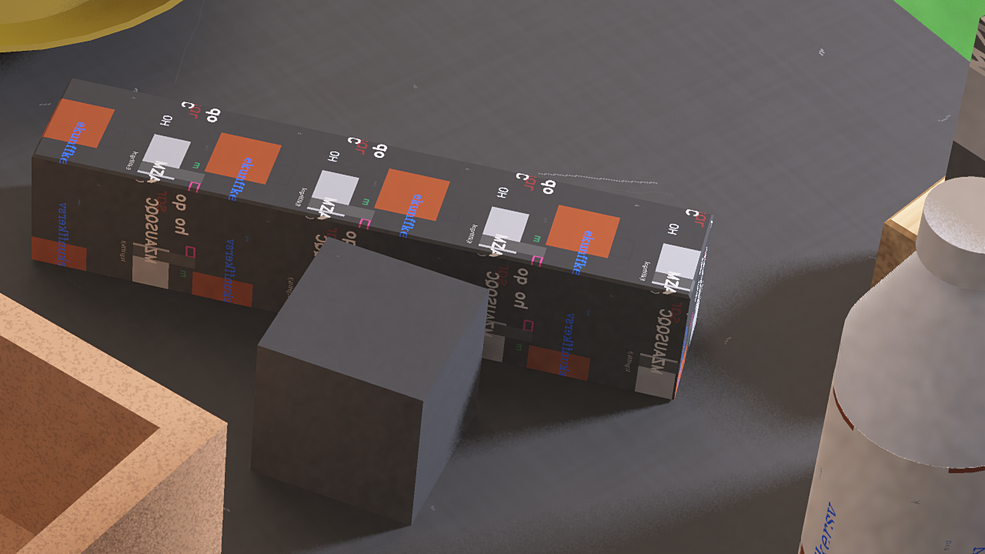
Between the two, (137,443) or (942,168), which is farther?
(942,168)

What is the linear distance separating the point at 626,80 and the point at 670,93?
16mm

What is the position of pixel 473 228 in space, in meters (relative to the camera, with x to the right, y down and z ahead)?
(-0.006, -0.015, 1.143)

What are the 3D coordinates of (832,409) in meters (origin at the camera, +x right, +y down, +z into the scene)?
(0.092, 0.036, 1.034)

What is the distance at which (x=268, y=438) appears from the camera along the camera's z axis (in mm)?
1111

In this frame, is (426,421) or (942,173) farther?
(942,173)

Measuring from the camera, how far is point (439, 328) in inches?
43.27

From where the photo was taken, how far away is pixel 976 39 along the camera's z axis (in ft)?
3.36

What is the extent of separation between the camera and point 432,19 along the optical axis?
4.214 feet

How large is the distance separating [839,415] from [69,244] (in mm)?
271

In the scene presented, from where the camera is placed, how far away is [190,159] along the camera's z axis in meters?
1.16

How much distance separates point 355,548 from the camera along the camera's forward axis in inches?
43.43

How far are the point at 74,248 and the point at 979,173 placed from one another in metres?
0.29

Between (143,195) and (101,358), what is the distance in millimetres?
117

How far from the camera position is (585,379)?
1.16 meters

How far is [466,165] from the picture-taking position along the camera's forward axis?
3.820 ft

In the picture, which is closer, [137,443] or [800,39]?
[137,443]
